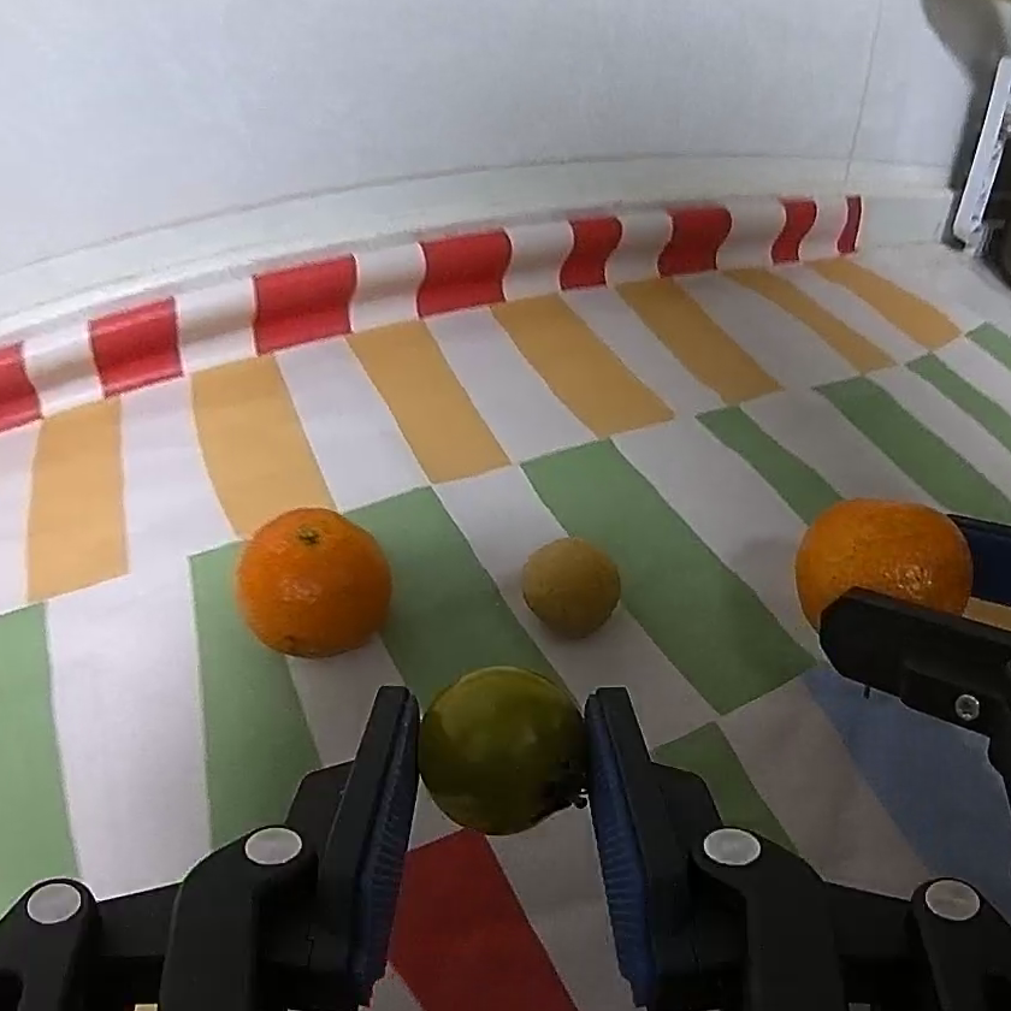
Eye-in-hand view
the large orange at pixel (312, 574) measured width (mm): 41
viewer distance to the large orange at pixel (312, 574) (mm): 184
